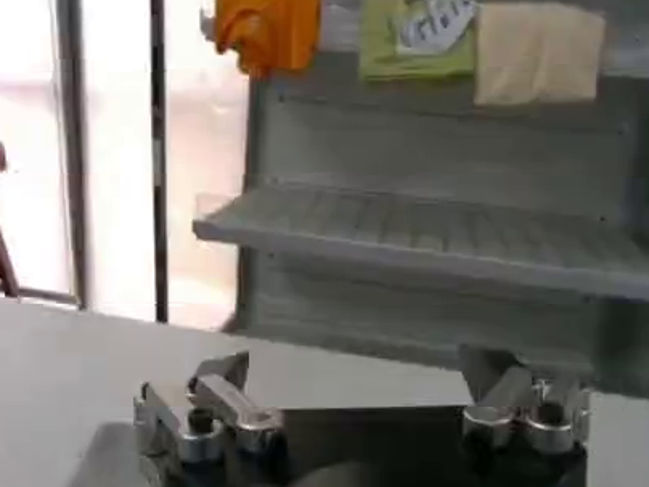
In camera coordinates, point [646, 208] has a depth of 4 feet.
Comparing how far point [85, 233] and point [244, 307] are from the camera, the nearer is point [244, 307].
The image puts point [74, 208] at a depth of 6 feet.
